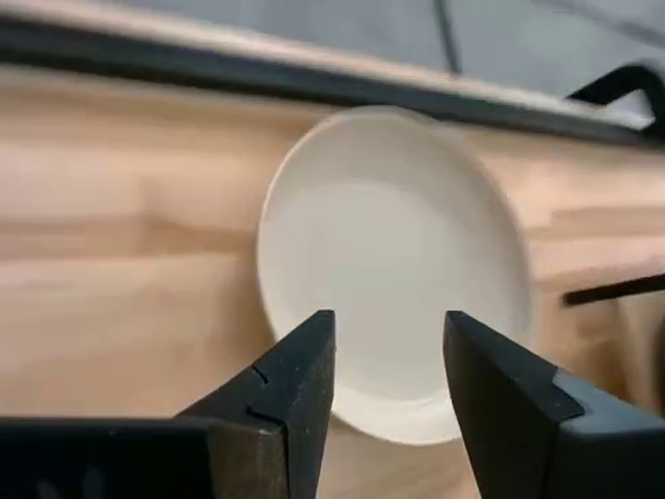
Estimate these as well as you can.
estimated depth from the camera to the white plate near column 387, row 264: 11.5 in.
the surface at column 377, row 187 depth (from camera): 12.0 in.
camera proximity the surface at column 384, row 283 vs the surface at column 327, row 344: The surface at column 327, row 344.
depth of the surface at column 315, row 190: 11.1 in.
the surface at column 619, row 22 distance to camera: 98.4 in.
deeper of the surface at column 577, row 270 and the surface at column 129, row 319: The surface at column 577, row 270.
